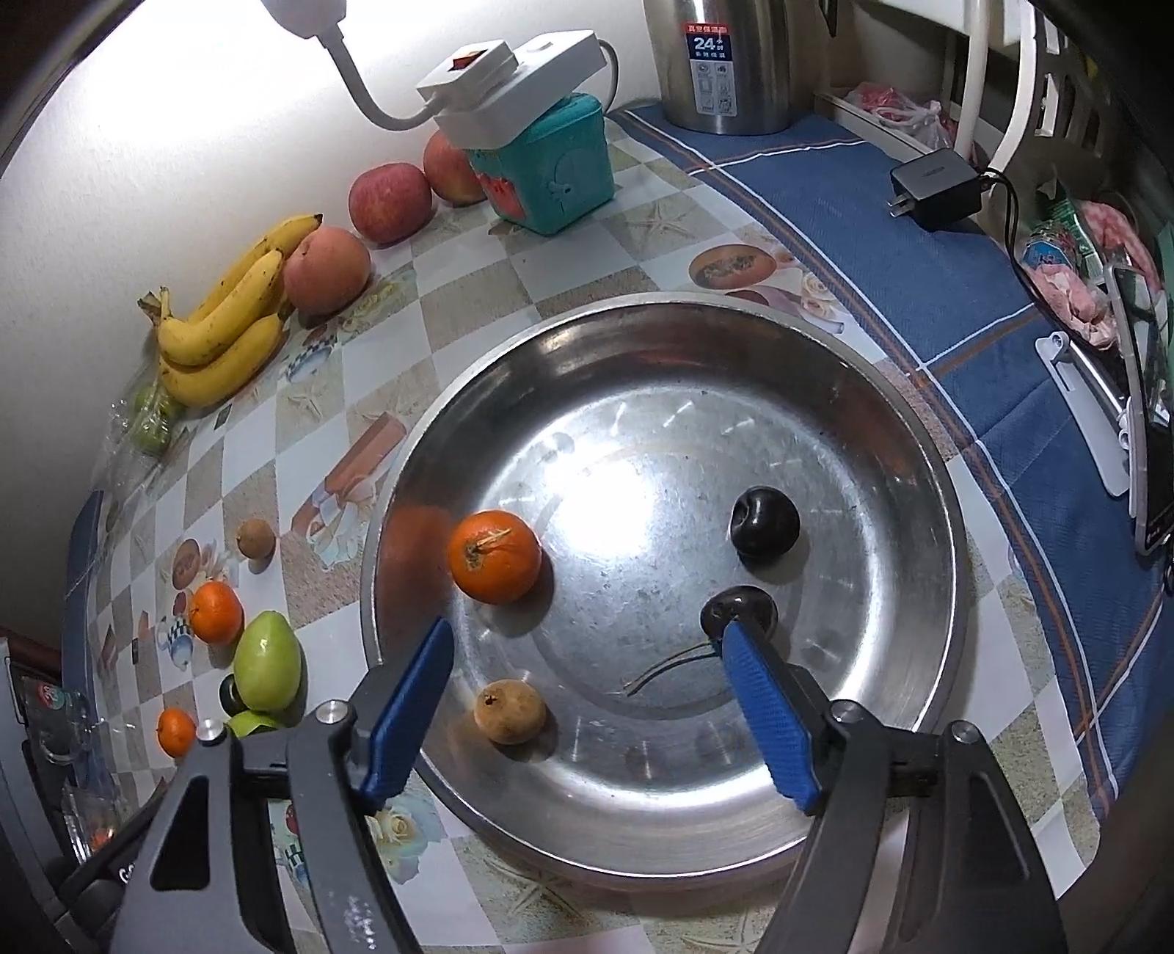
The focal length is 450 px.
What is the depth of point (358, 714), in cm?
6.8
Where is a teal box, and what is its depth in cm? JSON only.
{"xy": [547, 166], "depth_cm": 21.5}
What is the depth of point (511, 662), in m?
0.18
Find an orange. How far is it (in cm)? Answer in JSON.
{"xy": [493, 555], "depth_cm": 16.1}
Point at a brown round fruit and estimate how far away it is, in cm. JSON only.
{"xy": [509, 712], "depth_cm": 14.8}
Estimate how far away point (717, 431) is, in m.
0.19
